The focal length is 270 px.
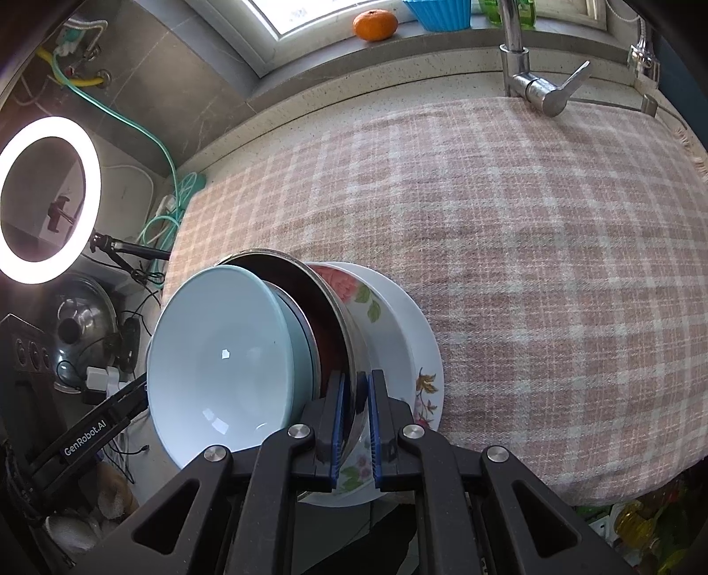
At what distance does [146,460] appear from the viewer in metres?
0.37

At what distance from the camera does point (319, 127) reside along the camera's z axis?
15.52 inches

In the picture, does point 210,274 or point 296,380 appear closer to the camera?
point 296,380

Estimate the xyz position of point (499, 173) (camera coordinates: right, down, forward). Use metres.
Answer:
(0.138, -0.129, 0.213)

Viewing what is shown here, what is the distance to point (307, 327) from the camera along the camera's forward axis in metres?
0.12

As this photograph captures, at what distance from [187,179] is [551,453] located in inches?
30.57

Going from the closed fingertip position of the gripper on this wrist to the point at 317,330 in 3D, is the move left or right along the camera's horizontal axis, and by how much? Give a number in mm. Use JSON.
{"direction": "left", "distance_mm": 19}

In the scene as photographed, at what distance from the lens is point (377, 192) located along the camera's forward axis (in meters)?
0.26

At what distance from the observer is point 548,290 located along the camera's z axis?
176 mm

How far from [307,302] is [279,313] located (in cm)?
2.2

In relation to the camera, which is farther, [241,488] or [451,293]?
[451,293]

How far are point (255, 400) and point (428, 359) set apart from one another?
0.11 m

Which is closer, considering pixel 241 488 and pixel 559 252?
pixel 241 488

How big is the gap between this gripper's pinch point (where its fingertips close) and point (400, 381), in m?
0.04

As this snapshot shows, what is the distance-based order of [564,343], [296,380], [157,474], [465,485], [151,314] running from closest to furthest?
1. [465,485]
2. [296,380]
3. [564,343]
4. [157,474]
5. [151,314]

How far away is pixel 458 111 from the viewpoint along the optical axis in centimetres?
25.3

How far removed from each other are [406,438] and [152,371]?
15.2 centimetres

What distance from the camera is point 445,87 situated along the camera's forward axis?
0.31 m

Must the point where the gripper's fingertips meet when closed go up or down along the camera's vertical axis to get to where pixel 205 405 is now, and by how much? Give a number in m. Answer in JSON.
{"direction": "down", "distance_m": 0.020}

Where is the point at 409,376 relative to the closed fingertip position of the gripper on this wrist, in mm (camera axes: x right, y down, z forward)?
(31, 5, 29)

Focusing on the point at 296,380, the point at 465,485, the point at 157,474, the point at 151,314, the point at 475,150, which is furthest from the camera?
the point at 151,314

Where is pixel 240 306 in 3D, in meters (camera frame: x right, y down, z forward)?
(-0.057, 0.000, 0.128)

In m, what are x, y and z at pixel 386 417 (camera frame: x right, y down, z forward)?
(0.011, 0.037, 0.087)

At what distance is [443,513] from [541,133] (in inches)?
13.36

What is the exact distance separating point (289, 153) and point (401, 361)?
34.3 cm

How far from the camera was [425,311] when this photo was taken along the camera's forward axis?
211 mm

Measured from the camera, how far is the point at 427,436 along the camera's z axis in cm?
7.6
